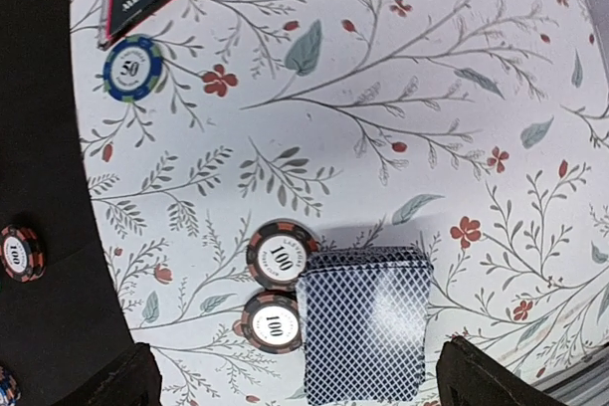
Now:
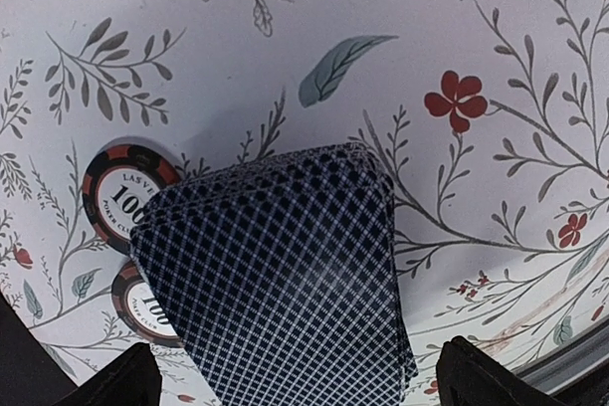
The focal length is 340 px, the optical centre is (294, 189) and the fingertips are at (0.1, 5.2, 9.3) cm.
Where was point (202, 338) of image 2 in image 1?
[314, 345]
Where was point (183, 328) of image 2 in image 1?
[308, 337]
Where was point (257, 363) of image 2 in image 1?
[339, 362]
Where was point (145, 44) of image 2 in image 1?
[318, 170]
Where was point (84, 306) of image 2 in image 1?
[204, 319]
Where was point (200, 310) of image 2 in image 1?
[321, 327]
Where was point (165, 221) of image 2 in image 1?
[326, 270]
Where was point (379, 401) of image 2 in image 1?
[401, 395]
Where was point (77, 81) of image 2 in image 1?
[266, 176]
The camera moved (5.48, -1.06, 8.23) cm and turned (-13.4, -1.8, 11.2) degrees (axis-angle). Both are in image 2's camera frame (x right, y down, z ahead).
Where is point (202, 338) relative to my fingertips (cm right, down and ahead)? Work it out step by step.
Same point in image 1: (314, 345)
Lens distortion: too large to triangulate
Estimated depth ~ 8.8 cm
Right of the camera ~ -2.6 cm
Down from the camera ~ 4.3 cm
Offset = (right, down, depth) - fingertips = (-2.6, 4.3, 8.8) - (0.1, 5.2, 9.3) = (-2.7, -0.9, -0.5) cm
Between the fingers? maybe
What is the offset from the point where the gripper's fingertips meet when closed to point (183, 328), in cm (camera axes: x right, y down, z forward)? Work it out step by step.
Same point in image 1: (308, 337)
Lens distortion: too large to triangulate
Estimated depth ~ 8.7 cm
Right of the camera ~ -3.1 cm
Down from the camera ~ 3.9 cm
Offset = (right, down, depth) - fingertips = (-3.1, 3.9, 8.7) - (0.1, 5.2, 9.3) = (-3.2, -1.3, -0.6) cm
Between the fingers? maybe
